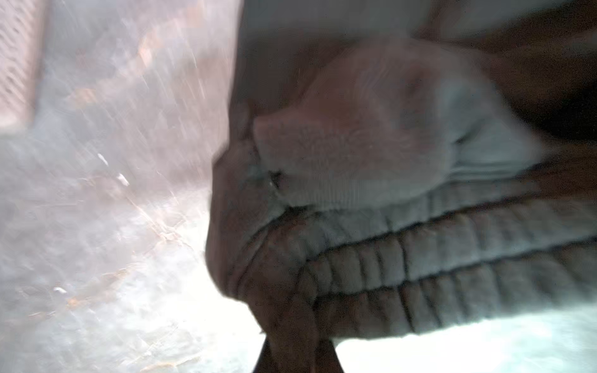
<question>From the camera's point of view, is point column 157, row 120 more than 6 in away?</question>
<answer>Yes.</answer>
<question>How much distance separates the camera from point column 97, row 198? Use a full sentence.</question>
<answer>Along the camera's viewing axis, point column 97, row 198 is 9.2 in out.</answer>
<question>Say the depth of point column 193, row 72. Use a full sentence.</question>
<answer>Point column 193, row 72 is at a depth of 9.0 in.</answer>
<question>I need the actual distance from point column 172, row 319 to point column 59, row 138, not the on-screen one. Use a full sentence.</question>
<answer>The direct distance between point column 172, row 319 and point column 59, row 138 works out to 8.9 in.</answer>
<question>Need depth of point column 204, row 175 from the camera. Use a full sentence.</question>
<answer>Point column 204, row 175 has a depth from the camera of 9.1 in.</answer>
<question>At what distance from the camera does point column 73, row 11 appear? Use a full sentence.</question>
<answer>Measured from the camera, point column 73, row 11 is 8.9 in away.</answer>
<question>Say the depth of point column 172, row 319. Use a full sentence.</question>
<answer>Along the camera's viewing axis, point column 172, row 319 is 9.3 in out.</answer>
